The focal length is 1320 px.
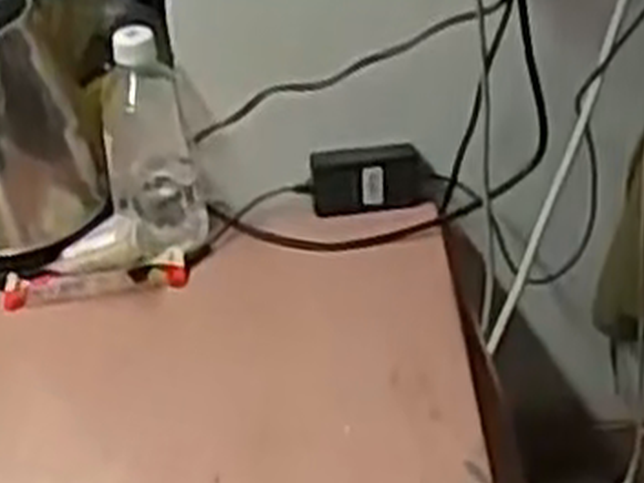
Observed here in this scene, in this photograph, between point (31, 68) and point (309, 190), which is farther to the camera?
point (309, 190)

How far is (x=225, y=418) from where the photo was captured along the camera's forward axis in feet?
2.96

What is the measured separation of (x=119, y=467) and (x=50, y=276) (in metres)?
0.19

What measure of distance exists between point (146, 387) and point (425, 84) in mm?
308

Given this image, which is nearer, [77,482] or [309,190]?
[77,482]

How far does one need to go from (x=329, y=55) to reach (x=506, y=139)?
202mm

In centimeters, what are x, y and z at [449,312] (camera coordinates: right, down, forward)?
(9.1, 5.1, 95.9)

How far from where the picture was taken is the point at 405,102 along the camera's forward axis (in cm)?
101.8

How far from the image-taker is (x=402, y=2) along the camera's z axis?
1.10 m

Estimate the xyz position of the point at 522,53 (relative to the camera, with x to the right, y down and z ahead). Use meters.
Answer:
(0.145, -0.136, 0.997)

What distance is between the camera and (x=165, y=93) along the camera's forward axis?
1.01m

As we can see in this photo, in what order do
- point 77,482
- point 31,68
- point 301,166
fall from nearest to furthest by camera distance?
point 77,482
point 31,68
point 301,166

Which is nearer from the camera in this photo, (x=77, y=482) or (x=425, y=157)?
(x=77, y=482)

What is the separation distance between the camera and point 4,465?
2.835ft

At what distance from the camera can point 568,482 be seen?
119.8 centimetres

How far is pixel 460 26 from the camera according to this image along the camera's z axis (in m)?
0.97

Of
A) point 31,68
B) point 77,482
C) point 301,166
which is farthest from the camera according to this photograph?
point 301,166

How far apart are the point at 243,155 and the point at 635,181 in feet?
1.09

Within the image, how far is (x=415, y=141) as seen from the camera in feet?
3.45

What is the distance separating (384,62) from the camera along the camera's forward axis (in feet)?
3.23

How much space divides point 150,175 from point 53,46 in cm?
13.5

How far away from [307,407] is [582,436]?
434 millimetres

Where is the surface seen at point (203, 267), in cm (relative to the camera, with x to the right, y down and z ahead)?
(-9.2, 2.0, 102.4)
